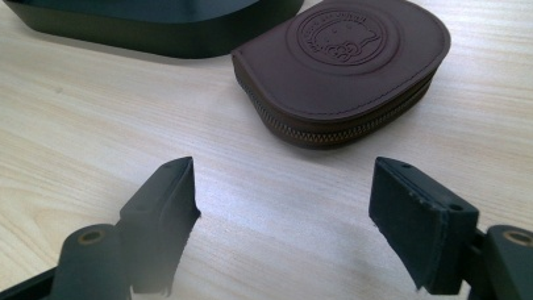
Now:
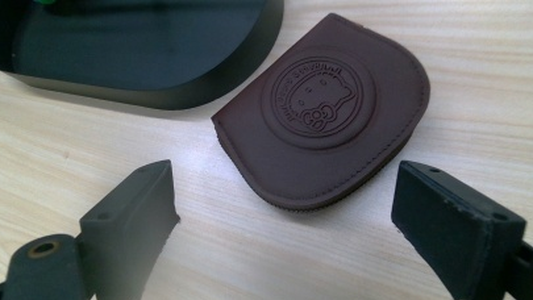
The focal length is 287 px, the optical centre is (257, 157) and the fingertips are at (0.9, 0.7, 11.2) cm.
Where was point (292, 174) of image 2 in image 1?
[314, 93]
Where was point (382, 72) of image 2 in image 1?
[405, 22]
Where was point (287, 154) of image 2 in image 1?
[310, 78]
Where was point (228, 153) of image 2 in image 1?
[246, 80]
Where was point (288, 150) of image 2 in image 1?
[312, 75]
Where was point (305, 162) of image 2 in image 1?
[329, 85]
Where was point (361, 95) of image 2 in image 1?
[385, 37]
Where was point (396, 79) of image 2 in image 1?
[419, 29]
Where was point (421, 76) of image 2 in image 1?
[442, 29]
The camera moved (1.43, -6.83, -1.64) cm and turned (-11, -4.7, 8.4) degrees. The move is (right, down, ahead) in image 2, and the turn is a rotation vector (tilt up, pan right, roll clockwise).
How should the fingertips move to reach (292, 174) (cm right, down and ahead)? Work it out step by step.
In image 1: (314, 93)
Lens distortion: small
With the camera's turn undone = (314, 93) rotated by (11, 4.7, -8.4) degrees = (329, 20)
Parallax in y = 20 − 174 = -154 px
Pixels from centre = 20 − 157 = -137 px
Depth = (focal length × move down − pixels from centre × move ahead) ÷ parallax = (287 × (-6.83) − (-137) × (-1.64)) ÷ (-154) = (-1960.21 − 224.68) ÷ (-154) = -2184.89 ÷ (-154) = 14.2 cm
Right of the camera = (x − centre x) × depth ÷ focal length = (292 − 257) × 14.2 ÷ 287 = 1.7 cm
Down from the camera = (y − centre y) × depth ÷ focal length = (174 − 157) × 14.2 ÷ 287 = 0.8 cm
From the fingertips = (right, down, depth) − fingertips = (1.7, 0.8, 14.2) − (0.9, 0.7, 11.2) = (0.8, 0.1, 3.0) cm
Would closing now pinch that exact spot? no
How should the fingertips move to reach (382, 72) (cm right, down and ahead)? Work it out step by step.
In image 1: (405, 22)
Lens distortion: small
With the camera's turn undone = (405, 22) rotated by (11, 4.7, -8.4) degrees = (429, -89)
Parallax in y = -89 − 72 = -161 px
Pixels from centre = -89 − 157 = -246 px
Depth = (focal length × move down − pixels from centre × move ahead) ÷ parallax = (287 × (-6.83) − (-246) × (-1.64)) ÷ (-161) = (-1960.21 − 403.44) ÷ (-161) = -2363.65 ÷ (-161) = 14.7 cm
Right of the camera = (x − centre x) × depth ÷ focal length = (382 − 257) × 14.7 ÷ 287 = 6.4 cm
Down from the camera = (y − centre y) × depth ÷ focal length = (72 − 157) × 14.7 ÷ 287 = -4.4 cm
From the fingertips = (right, down, depth) − fingertips = (6.4, -4.4, 14.7) − (0.9, 0.7, 11.2) = (5.5, -5.1, 3.5) cm
Would closing now pinch that exact spot? no
